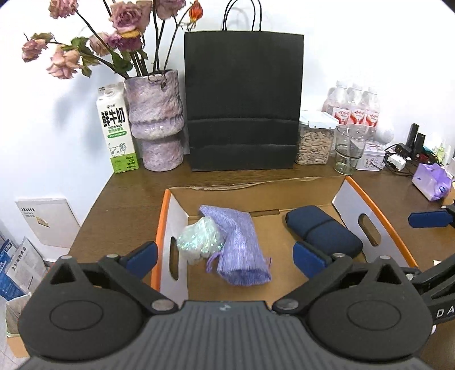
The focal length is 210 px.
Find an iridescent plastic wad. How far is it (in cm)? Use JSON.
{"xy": [199, 239], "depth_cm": 27.8}
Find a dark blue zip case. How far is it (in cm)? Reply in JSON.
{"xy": [324, 230], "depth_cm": 29.5}
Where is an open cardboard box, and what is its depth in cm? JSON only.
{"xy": [353, 196], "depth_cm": 34.0}
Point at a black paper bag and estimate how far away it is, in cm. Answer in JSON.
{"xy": [243, 100], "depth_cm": 43.3}
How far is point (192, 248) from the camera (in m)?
0.275
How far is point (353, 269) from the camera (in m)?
0.079
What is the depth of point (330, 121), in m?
0.464
